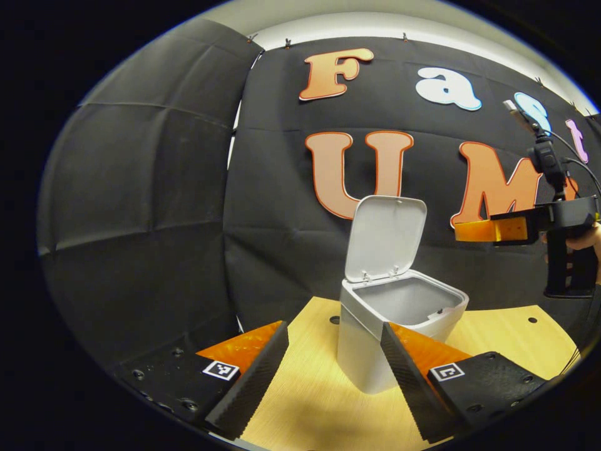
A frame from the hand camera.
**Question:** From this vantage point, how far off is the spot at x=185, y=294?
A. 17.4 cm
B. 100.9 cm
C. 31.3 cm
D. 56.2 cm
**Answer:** D

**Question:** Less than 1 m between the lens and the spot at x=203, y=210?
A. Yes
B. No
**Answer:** A

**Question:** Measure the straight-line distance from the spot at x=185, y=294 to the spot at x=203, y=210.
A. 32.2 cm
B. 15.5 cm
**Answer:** A

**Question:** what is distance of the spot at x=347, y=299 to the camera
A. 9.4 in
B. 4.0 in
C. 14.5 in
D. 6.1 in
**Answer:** C

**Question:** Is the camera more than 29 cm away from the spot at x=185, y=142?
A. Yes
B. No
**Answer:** A

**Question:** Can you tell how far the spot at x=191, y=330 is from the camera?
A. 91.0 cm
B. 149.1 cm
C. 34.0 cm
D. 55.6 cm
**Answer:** D

